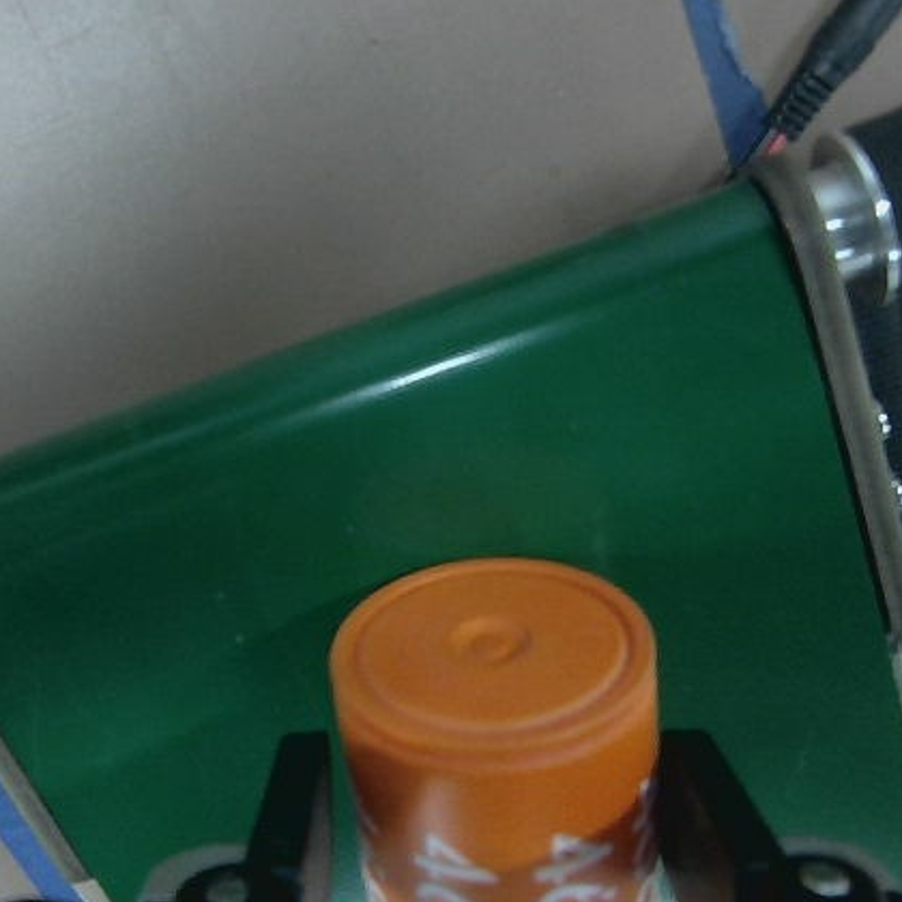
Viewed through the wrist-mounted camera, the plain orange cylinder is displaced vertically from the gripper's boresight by 25 millimeters up.
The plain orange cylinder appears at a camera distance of 136 millimeters.
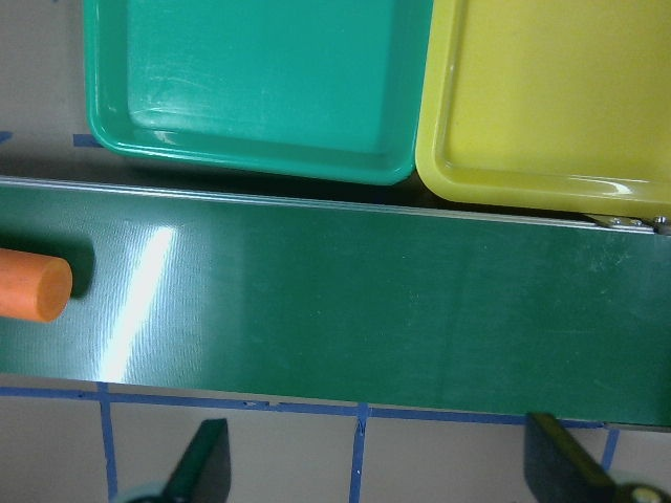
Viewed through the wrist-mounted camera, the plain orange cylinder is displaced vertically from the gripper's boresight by 21 millimeters up.
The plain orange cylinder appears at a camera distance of 311 millimeters.
